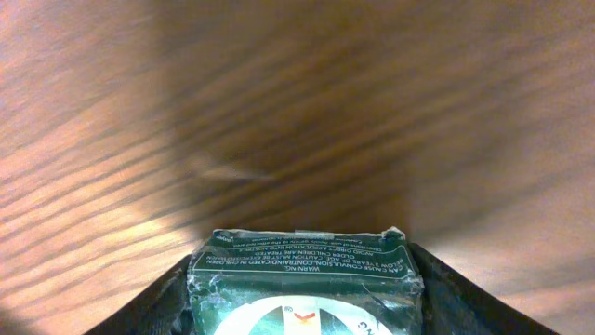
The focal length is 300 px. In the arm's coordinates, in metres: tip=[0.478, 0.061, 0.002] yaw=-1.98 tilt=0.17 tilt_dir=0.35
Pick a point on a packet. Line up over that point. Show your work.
Packet: at (304, 283)
Where the gripper would land: (294, 277)
Error right in the image ≈ 0.004 m
Error up in the image ≈ 0.013 m
Image right, in the arm's axes = (cos(yaw), sin(yaw)) = (cos(-1.98), sin(-1.98)) = (-0.398, -0.917)
Image up, in the arm's axes = (-sin(yaw), cos(yaw)) = (0.917, -0.398)
Move = error right × image right + error up × image up = 0.004 × (-0.398, -0.917) + 0.013 × (0.917, -0.398) = (0.010, -0.009) m
Goal = tip + move = (0.478, 0.061) + (0.010, -0.009) = (0.488, 0.052) m
Distance to move = √(0.010² + (-0.009)²) = 0.013 m
Lined up before moving (within 0.02 m)? 0.013 < 0.02, so yes
